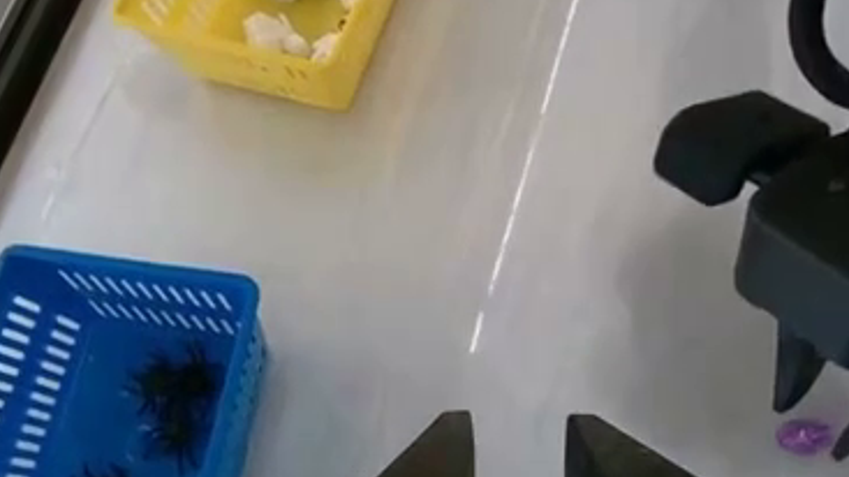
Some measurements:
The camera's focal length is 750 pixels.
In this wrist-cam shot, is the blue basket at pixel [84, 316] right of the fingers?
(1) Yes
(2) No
2
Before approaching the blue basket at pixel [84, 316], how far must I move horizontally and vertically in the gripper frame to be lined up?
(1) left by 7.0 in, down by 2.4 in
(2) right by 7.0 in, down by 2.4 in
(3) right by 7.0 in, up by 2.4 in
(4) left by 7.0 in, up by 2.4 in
1
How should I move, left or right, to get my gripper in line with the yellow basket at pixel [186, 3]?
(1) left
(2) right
1
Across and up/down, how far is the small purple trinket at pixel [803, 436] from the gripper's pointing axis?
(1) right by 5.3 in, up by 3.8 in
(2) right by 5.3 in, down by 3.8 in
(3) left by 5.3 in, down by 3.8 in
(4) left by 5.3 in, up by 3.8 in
2
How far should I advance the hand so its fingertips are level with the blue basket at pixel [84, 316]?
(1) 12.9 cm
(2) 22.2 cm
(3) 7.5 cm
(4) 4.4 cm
2
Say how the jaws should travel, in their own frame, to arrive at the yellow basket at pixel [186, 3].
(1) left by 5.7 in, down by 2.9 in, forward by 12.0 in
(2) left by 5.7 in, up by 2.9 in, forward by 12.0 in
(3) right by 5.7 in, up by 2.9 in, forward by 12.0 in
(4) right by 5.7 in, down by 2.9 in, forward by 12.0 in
2
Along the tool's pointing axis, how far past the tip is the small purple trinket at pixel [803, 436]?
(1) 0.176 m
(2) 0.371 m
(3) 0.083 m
1
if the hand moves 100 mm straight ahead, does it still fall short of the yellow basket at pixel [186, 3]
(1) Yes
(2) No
1
